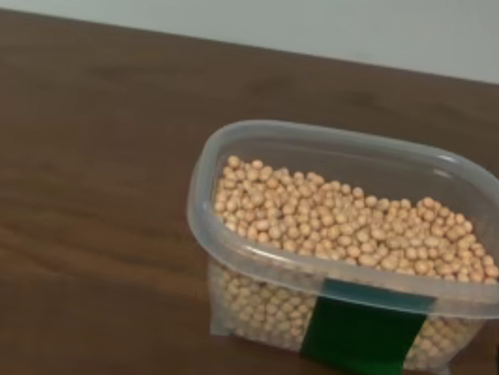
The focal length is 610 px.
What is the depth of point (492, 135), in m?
0.49
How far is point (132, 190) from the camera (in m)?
0.39
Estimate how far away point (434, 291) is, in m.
0.24
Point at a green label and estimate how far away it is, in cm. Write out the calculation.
Position in the image: (362, 332)
Edges: (316, 308), (411, 343)
Size in pixels = sqrt((411 - 316)^2 + (343 - 308)^2) = 101 px
Actual size ≈ 4.6 cm
Distance from the camera = focal length * actual size / size in pixels = 610 * 4.6 / 101 = 27.8 cm
